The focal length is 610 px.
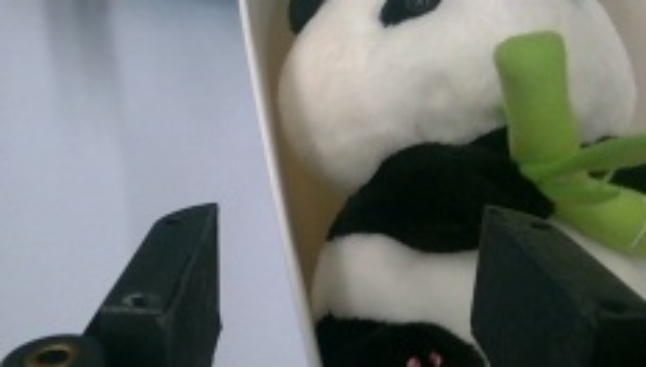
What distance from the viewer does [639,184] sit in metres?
0.20

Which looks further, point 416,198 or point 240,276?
point 240,276

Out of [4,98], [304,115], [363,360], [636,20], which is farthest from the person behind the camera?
[4,98]

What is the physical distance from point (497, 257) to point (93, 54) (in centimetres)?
33.3

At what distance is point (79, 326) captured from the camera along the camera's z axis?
297mm

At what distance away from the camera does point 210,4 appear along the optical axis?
384 millimetres

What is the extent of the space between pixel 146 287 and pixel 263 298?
232mm

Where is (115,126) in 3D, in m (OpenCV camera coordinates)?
(-0.121, -0.033, 0.347)

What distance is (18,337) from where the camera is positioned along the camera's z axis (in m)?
0.29

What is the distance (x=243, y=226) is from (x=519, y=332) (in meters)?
0.24

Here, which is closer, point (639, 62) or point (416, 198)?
point (416, 198)

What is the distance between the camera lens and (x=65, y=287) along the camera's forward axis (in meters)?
0.31

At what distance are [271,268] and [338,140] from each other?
4.50 inches

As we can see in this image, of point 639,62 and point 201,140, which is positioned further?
point 201,140

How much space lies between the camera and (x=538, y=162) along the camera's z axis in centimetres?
17.2

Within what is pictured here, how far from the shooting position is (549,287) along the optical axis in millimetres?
81

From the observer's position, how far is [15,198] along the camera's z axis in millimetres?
328

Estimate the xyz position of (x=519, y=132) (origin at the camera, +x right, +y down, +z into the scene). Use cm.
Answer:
(5.4, -1.4, 17.0)

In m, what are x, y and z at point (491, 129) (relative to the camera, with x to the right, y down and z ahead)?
(0.054, -0.017, 0.198)

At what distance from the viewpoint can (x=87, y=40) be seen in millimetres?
374

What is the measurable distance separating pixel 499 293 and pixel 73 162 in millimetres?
297

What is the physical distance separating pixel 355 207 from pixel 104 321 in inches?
5.76

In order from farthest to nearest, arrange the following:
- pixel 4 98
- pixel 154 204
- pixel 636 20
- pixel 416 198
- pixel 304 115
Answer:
pixel 4 98, pixel 154 204, pixel 636 20, pixel 304 115, pixel 416 198
